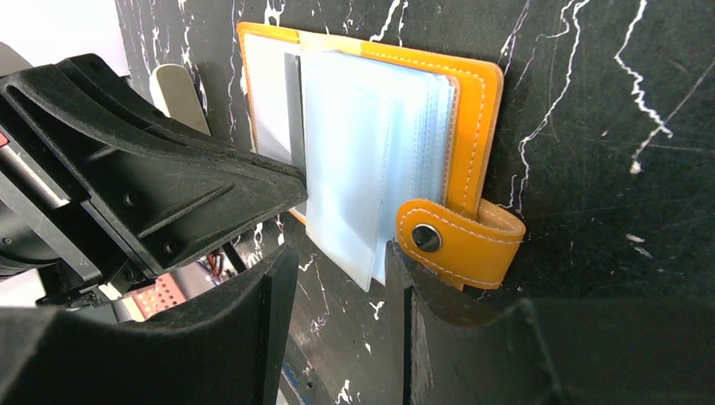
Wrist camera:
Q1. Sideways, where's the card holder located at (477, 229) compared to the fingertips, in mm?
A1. 42 millimetres right to line up with the card holder located at (477, 229).

